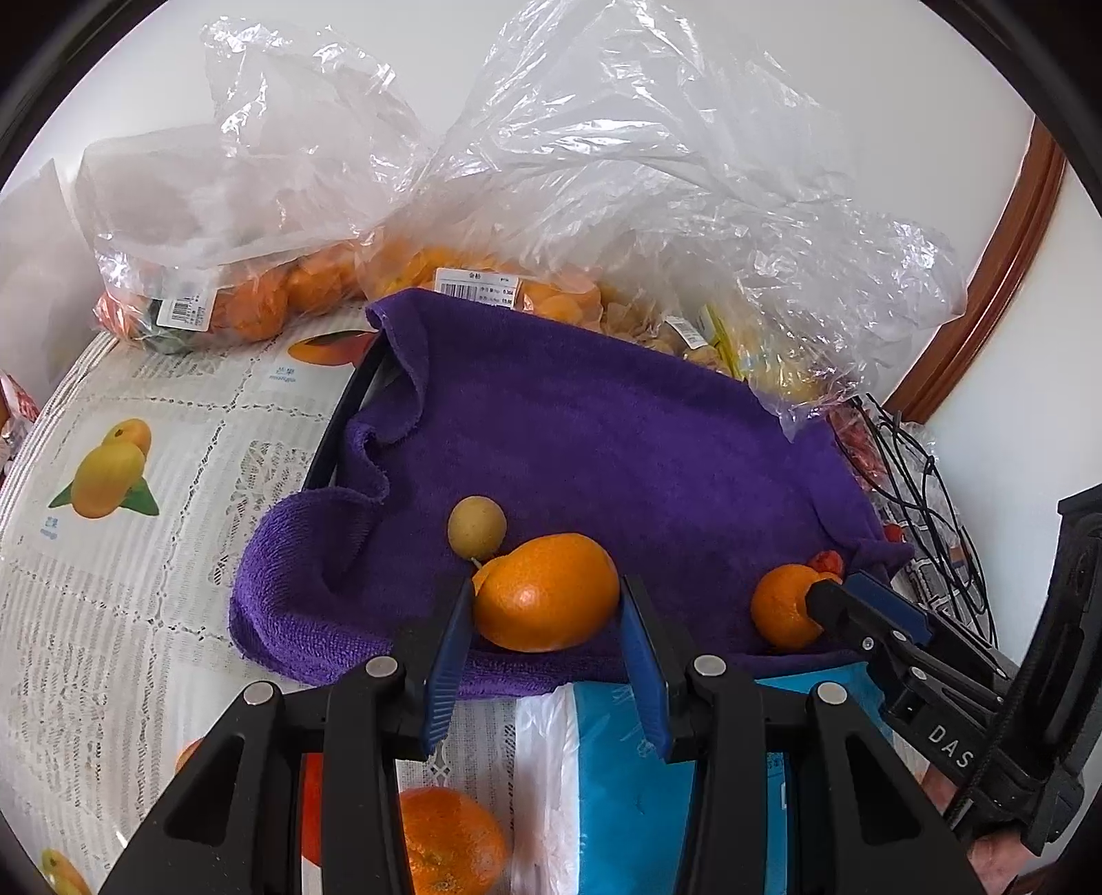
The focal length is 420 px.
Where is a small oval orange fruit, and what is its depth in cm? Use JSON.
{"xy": [549, 595], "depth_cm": 10.2}
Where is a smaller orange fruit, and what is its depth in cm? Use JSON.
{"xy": [778, 607], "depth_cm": 17.0}
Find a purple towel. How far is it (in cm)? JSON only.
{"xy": [652, 455], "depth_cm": 25.0}
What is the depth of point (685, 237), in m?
0.212
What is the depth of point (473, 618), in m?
0.112
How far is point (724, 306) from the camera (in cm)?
25.2
